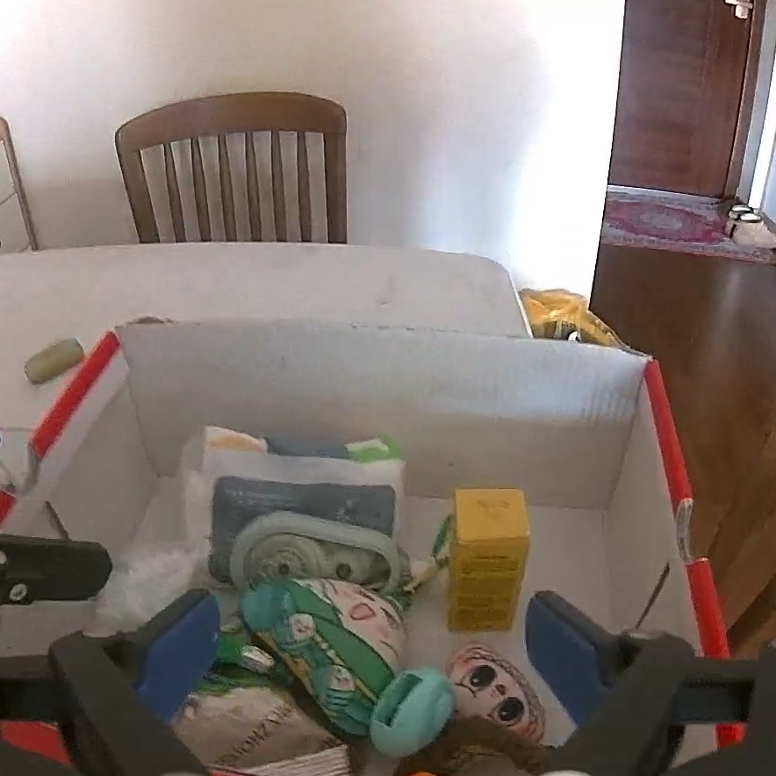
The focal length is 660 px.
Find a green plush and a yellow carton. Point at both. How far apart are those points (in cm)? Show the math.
Green plush: pixel (337, 641), depth ≈ 26.5 cm
Yellow carton: pixel (486, 543), depth ≈ 26.8 cm
Gap in the image plane ≈ 7.4 cm
Depth gap = 26.8 - 26.5 = 0.3 cm
Straight-line distance = √(gap in the image plane² + depth gap²) = √(7.4² + 0.3²) = 7.4 cm
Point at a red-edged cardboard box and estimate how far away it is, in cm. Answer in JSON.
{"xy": [380, 370], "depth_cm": 32.9}
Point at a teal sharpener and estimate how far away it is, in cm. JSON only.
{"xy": [411, 712], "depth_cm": 23.8}
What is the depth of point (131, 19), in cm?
102.3
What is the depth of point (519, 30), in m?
1.021
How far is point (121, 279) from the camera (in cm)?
60.7
